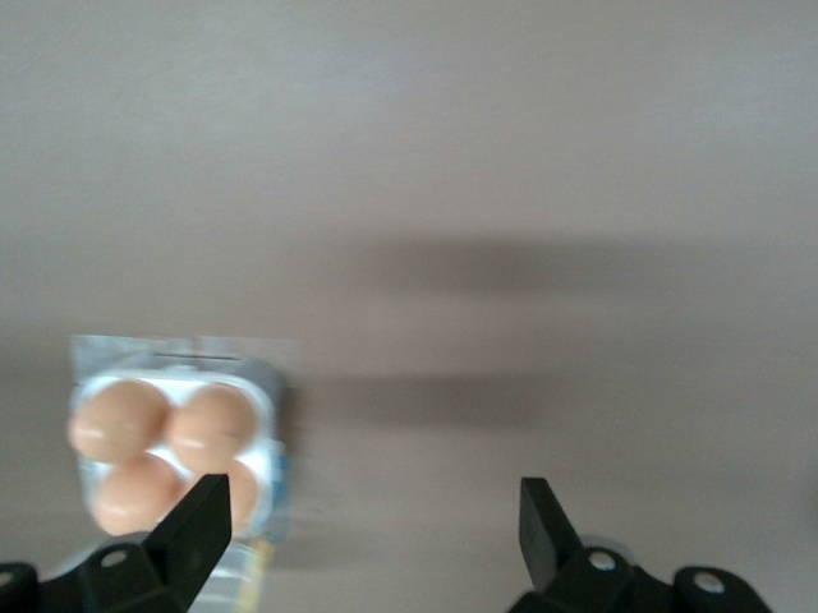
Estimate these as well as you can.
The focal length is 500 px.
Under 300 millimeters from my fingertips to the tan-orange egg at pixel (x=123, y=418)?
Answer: yes
